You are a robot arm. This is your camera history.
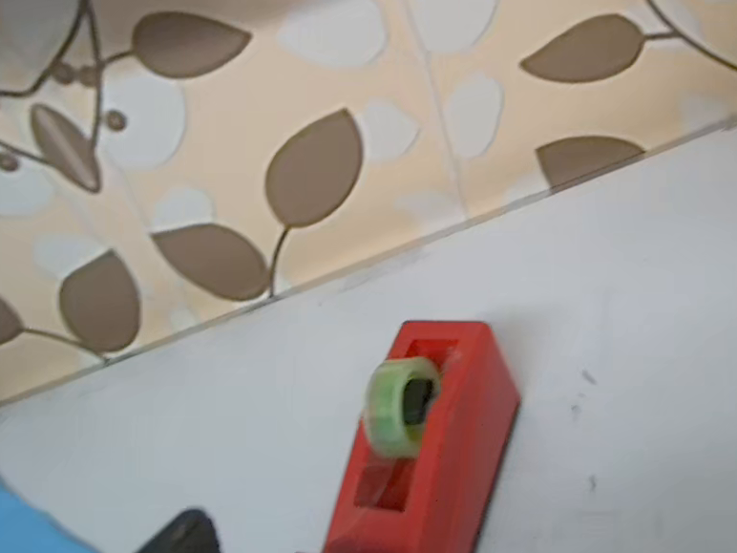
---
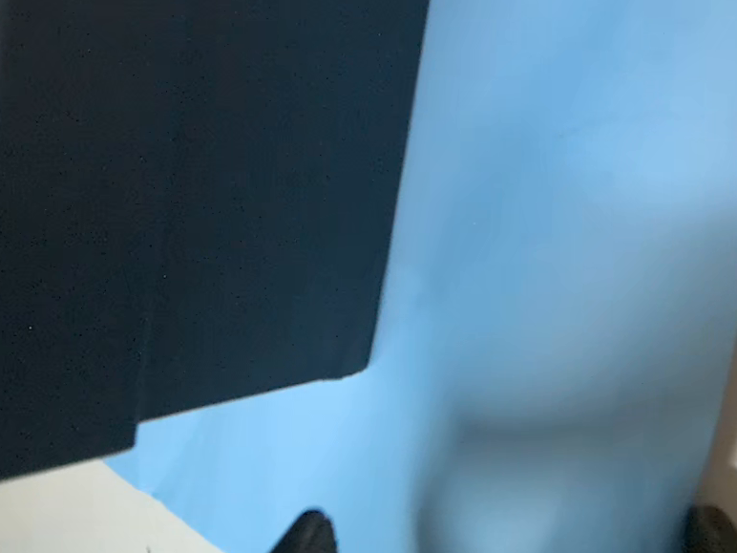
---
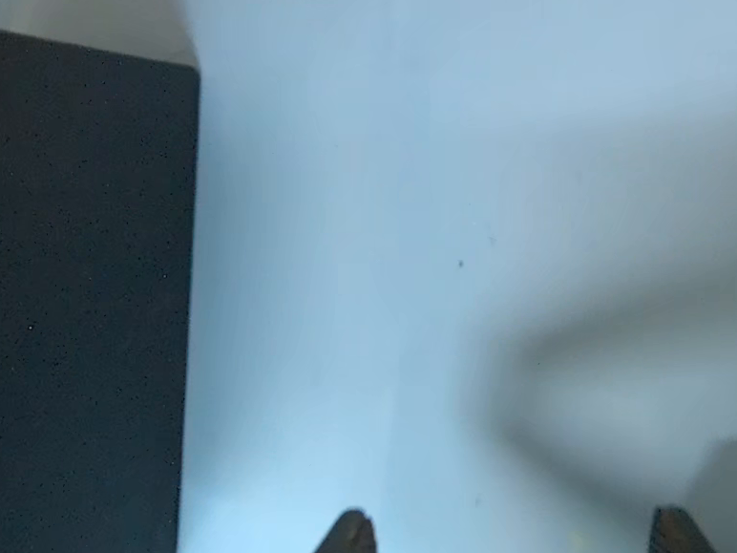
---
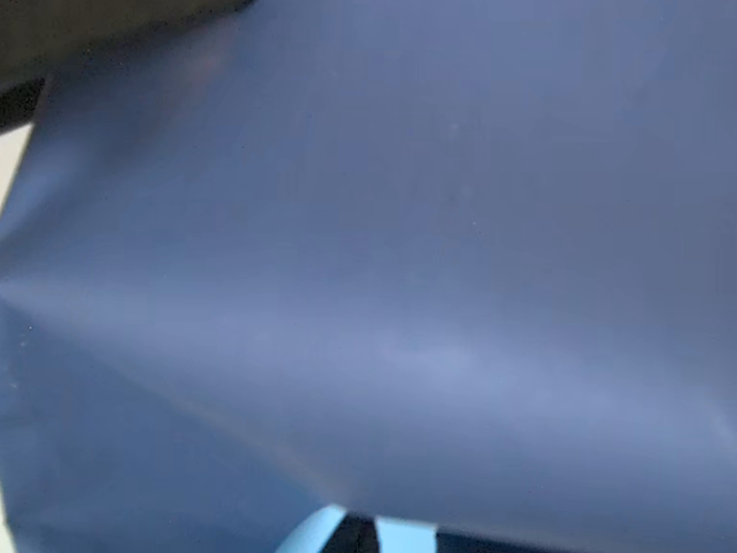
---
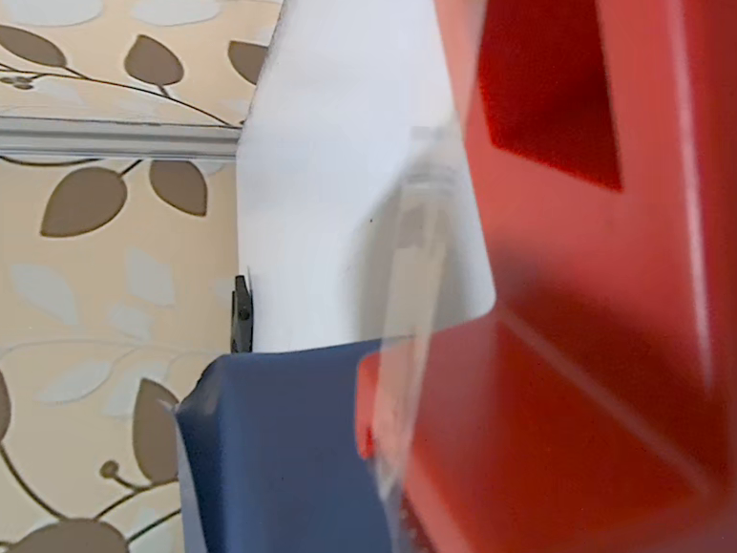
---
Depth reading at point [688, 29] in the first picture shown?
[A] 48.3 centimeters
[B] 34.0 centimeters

[A] 48.3 centimeters

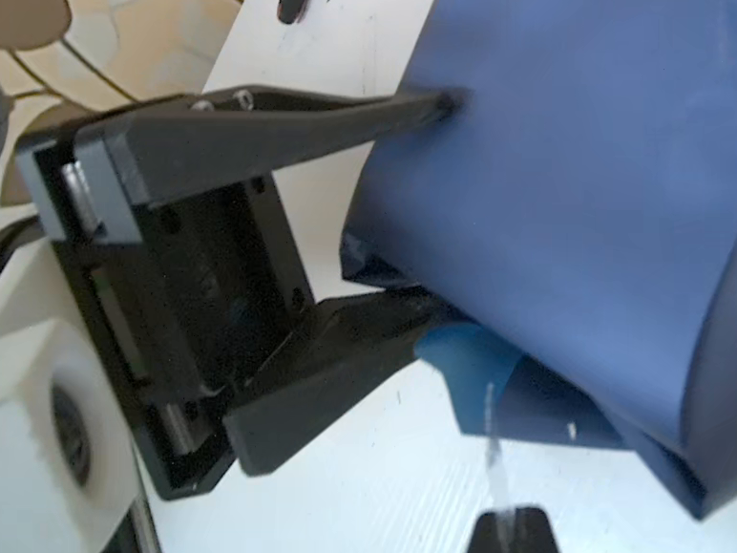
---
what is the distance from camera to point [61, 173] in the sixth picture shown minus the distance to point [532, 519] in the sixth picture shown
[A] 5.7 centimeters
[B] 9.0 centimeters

[B] 9.0 centimeters

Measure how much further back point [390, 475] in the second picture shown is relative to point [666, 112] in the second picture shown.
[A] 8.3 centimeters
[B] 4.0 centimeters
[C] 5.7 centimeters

[C] 5.7 centimeters

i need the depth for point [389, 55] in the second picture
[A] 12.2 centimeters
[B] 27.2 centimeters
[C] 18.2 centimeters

[A] 12.2 centimeters

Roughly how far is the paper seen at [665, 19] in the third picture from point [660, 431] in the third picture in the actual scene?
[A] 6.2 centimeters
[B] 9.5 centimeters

[A] 6.2 centimeters

